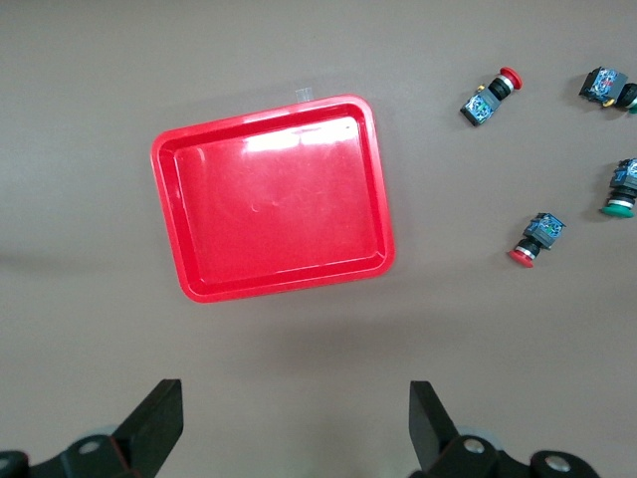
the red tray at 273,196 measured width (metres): 0.329
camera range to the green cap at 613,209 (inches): 21.3
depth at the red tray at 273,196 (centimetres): 58.7
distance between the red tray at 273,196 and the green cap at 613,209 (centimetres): 48.9
